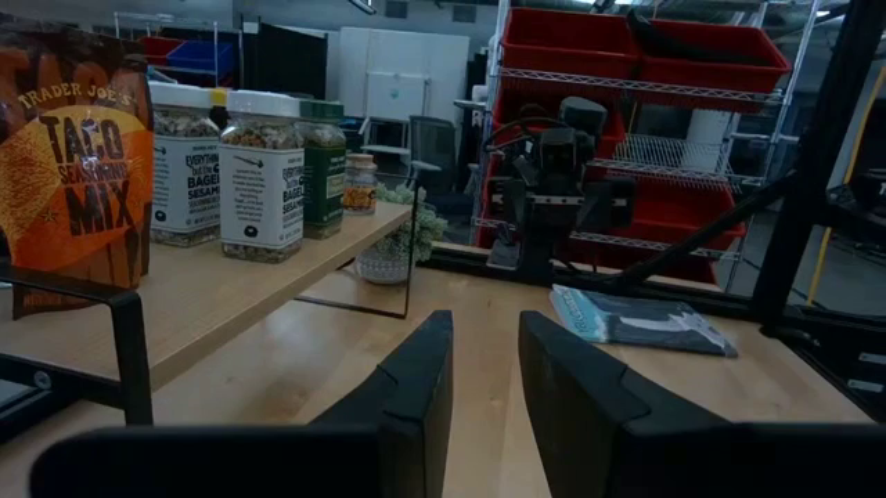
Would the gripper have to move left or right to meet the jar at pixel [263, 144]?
My answer: left.
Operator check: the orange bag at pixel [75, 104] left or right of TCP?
Left for the orange bag at pixel [75, 104].
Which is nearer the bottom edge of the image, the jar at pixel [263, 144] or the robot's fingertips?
The robot's fingertips are nearer the bottom of the image than the jar at pixel [263, 144].
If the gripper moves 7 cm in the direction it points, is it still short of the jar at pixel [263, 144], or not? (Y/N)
Y
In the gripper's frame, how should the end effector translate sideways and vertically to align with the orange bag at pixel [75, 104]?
Go 17 cm to the left and 5 cm up.
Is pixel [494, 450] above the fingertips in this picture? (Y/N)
N.
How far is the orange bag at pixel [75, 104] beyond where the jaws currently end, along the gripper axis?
Still 11 cm.
